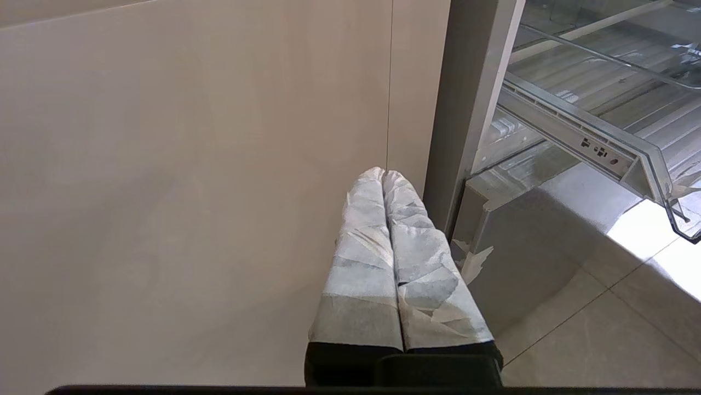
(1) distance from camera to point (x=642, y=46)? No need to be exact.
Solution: Roughly 56 centimeters.
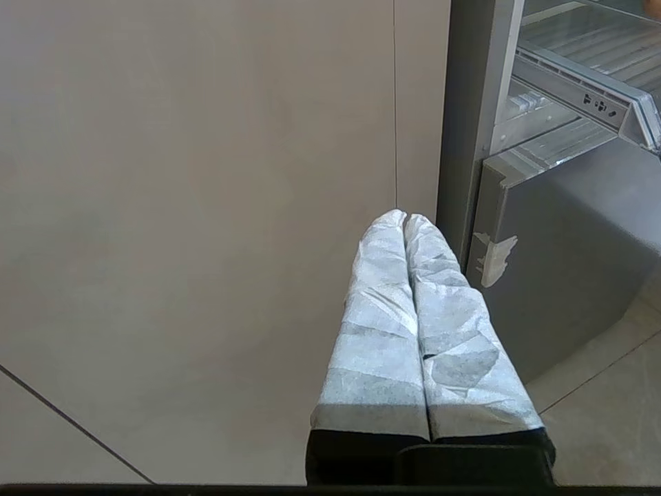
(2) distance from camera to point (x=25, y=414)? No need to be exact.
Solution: Roughly 43 centimeters.
